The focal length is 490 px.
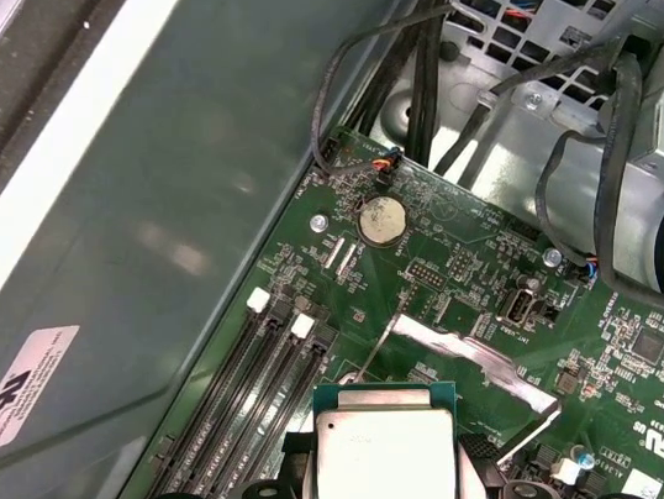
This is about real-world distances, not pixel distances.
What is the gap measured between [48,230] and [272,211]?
0.140 m

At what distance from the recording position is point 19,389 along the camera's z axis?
4.02 inches

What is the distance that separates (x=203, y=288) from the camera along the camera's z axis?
178 millimetres

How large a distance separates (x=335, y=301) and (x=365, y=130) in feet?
0.271

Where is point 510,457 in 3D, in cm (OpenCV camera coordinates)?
(7.1, 8.3, 19.3)

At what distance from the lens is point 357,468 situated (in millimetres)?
149

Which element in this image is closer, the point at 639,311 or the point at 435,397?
the point at 435,397

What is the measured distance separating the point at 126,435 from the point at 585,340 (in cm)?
18.6

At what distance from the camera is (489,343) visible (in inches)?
8.00

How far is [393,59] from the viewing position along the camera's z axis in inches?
9.20

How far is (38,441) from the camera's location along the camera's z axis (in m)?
0.124

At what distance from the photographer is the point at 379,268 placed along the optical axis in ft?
0.690

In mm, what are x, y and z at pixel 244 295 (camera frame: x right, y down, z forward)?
(-37, 20, 212)

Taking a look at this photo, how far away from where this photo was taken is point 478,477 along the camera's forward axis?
124 mm

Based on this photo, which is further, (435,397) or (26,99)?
(435,397)

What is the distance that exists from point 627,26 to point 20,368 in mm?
198

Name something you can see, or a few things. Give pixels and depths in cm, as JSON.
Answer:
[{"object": "cpu", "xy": [385, 465], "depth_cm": 14.9}]
